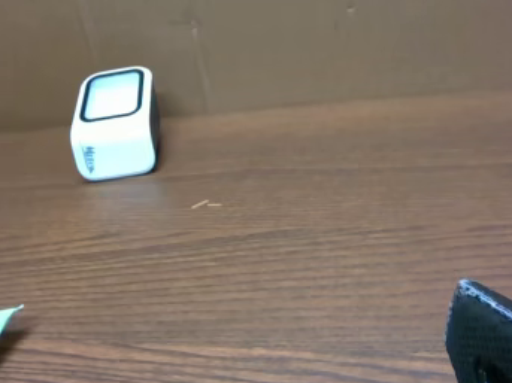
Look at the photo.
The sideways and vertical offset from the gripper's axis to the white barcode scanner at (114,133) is 11 centimetres to the left and 15 centimetres down.
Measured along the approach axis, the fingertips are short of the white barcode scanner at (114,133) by 40 centimetres.
